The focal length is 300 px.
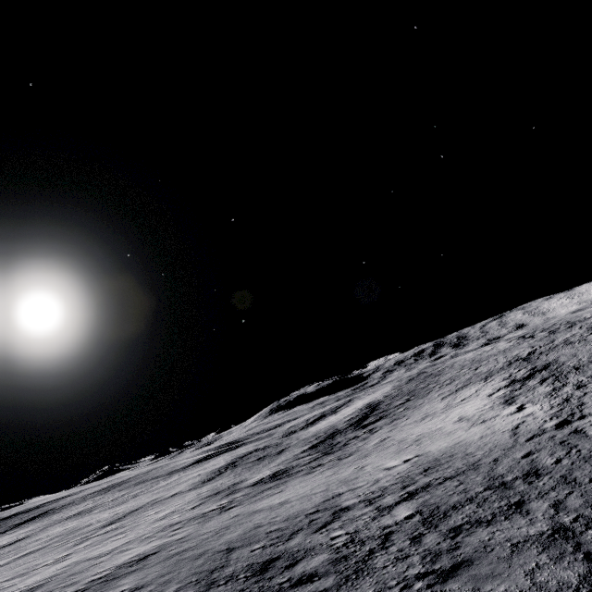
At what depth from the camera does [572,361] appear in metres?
25.5

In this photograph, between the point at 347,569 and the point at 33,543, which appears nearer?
the point at 347,569

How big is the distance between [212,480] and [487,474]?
28080 millimetres

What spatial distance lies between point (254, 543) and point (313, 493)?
16.3 feet

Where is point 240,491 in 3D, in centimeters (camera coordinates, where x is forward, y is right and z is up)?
(2205, -417, -1457)

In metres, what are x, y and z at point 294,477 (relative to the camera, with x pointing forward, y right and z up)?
(21.31, -0.10, -13.09)

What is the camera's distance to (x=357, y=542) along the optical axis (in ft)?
32.3

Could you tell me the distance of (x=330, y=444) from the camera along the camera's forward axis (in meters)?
30.3

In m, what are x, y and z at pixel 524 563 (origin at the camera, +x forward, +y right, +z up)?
(6.82, 5.25, -6.17)

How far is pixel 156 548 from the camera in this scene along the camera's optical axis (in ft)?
49.6

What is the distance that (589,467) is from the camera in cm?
975

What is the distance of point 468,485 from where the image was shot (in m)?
11.4

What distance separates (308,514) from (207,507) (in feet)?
34.4

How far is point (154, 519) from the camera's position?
861 inches

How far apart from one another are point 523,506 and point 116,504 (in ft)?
152

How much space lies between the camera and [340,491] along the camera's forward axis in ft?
50.0

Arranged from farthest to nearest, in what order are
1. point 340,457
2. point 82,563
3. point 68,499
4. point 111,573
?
1. point 68,499
2. point 340,457
3. point 82,563
4. point 111,573

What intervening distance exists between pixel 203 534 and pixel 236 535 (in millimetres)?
2707

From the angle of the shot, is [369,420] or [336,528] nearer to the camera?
[336,528]

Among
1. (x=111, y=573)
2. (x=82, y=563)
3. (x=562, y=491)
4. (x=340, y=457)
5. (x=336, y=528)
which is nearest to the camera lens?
(x=562, y=491)

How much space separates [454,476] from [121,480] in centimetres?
7469

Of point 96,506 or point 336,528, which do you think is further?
point 96,506

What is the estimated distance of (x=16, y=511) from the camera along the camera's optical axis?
65.8m
